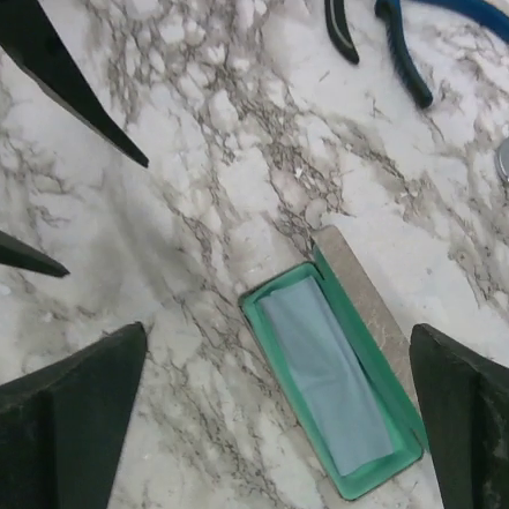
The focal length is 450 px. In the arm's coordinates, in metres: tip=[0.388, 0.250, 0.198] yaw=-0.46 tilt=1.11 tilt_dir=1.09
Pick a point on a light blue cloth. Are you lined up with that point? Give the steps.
Light blue cloth: pixel (322, 361)
Spot straight below the gripper: (283, 363)
Offset right in the picture: about 0.028 m
Offset up in the picture: about 0.000 m
Picture right, in the arm's axes = (cos(yaw), sin(yaw)) = (cos(-0.46), sin(-0.46)) = (0.896, -0.444)
Picture up, in the arm's axes = (-sin(yaw), cos(yaw)) = (0.444, 0.896)
Move = offset right * picture right + offset up * picture up = 0.028 * (0.896, -0.444) + 0.000 * (0.444, 0.896) = (0.025, -0.012) m
Target = tip + move = (0.388, 0.250) + (0.025, -0.012) = (0.413, 0.238) m
Length of the move = sqrt(0.025^2 + (-0.012)^2) = 0.028 m
Lined up (within 0.02 m)? 0.028 >= 0.02, so no
